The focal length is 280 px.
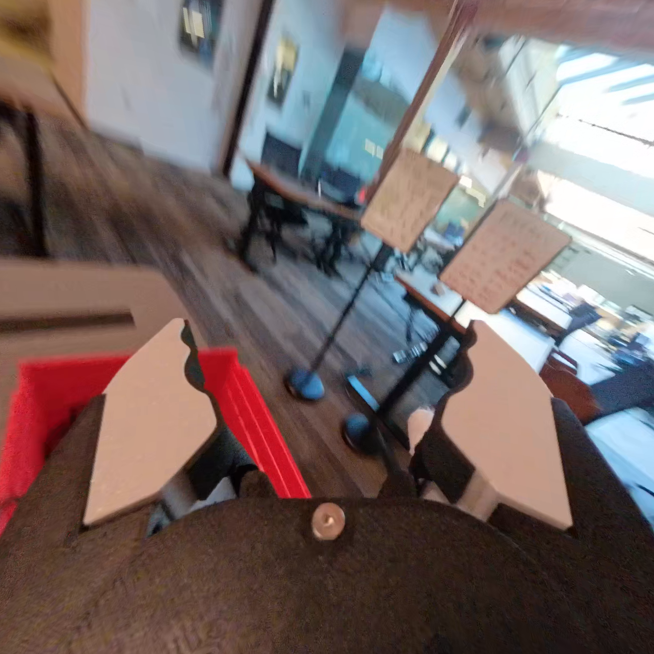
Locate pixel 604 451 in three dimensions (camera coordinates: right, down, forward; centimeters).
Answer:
(269.9, 121.3, 269.8)

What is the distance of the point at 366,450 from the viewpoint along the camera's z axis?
1433 millimetres

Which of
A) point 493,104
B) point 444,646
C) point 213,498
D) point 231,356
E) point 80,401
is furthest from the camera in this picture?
point 493,104

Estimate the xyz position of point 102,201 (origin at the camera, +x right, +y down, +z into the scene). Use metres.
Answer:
(-1.774, -0.993, 2.226)

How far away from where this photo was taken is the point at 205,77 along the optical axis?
3.654 meters

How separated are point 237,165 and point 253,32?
1563 millimetres

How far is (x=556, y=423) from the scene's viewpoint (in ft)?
0.239

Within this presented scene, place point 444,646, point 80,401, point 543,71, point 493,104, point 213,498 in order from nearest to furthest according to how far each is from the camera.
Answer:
point 444,646
point 213,498
point 80,401
point 543,71
point 493,104

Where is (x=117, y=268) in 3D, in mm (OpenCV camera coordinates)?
(-434, -121, 582)

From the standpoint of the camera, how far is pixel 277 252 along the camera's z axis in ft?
9.970

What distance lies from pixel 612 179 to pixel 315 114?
471.6 cm

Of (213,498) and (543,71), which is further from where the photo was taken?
(543,71)

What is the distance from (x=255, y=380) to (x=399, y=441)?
0.880 meters

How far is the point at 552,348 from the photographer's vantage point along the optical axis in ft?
5.600

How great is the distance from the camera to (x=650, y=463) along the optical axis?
2921mm

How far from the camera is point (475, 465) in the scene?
0.205 ft

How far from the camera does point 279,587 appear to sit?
4.2 cm

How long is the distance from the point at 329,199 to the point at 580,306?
12.234 ft

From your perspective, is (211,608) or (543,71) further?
(543,71)

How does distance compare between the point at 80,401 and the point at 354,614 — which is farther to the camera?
the point at 80,401

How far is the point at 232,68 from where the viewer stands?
147.97 inches

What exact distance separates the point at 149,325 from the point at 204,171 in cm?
469.1

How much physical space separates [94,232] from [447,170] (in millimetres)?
2155
